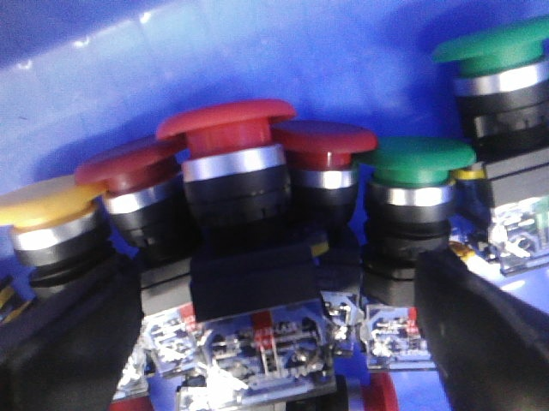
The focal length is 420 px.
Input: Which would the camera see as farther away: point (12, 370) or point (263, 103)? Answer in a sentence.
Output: Of point (12, 370) and point (263, 103), the one farther from the camera is point (263, 103).
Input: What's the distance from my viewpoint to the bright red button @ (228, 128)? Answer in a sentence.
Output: The distance between the camera and the bright red button @ (228, 128) comes out to 4.3 inches.
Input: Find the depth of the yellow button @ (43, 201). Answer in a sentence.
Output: The z-distance from the camera to the yellow button @ (43, 201) is 5.0 inches.
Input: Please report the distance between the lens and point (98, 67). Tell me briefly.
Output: The depth of point (98, 67) is 6.0 inches.
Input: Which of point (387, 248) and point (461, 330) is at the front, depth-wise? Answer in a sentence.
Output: In this photo, of point (387, 248) and point (461, 330), the one closer to the camera is point (461, 330).
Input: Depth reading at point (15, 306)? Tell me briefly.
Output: The depth of point (15, 306) is 5.9 inches.
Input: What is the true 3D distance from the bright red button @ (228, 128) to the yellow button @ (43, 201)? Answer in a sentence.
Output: The straight-line distance between the bright red button @ (228, 128) and the yellow button @ (43, 201) is 2.5 inches.
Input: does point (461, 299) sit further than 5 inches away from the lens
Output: No
